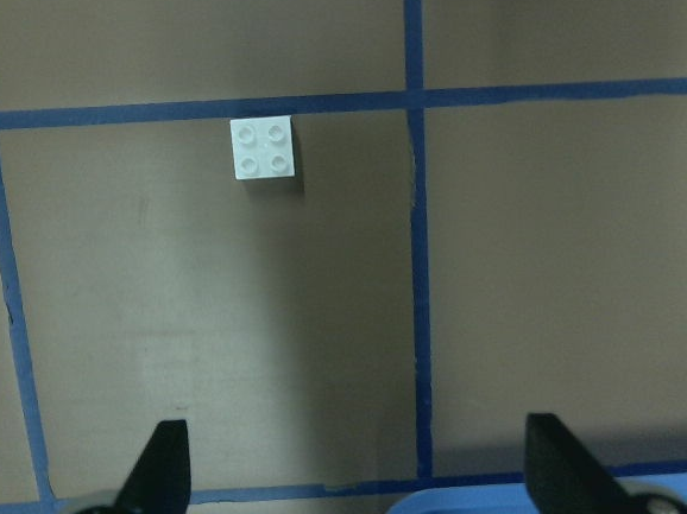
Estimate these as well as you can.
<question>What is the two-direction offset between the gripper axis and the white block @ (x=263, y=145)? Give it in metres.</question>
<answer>left 0.038 metres and up 0.088 metres</answer>
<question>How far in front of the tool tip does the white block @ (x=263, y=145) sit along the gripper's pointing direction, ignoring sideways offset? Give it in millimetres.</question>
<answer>144 millimetres</answer>
